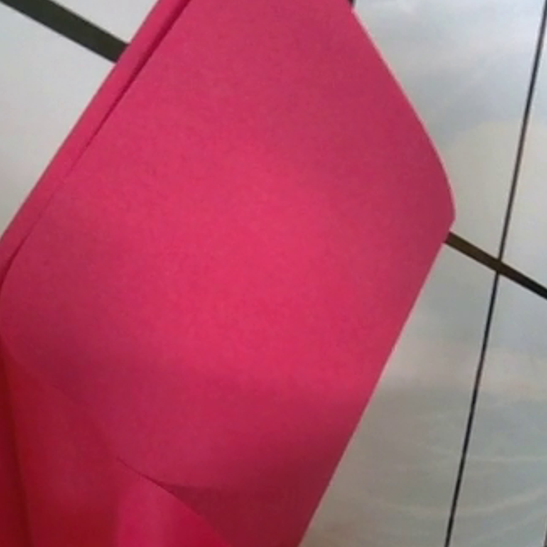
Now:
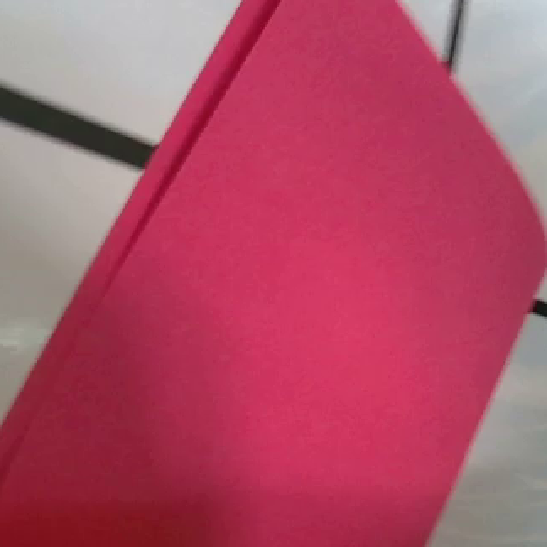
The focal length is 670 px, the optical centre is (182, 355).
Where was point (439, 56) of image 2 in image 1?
out of view
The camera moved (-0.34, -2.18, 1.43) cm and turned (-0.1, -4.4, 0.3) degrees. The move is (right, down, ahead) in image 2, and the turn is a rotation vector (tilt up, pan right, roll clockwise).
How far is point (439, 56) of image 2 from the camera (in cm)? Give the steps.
Same point in image 1: out of view, so can't triangulate
Depth: about 12.3 cm
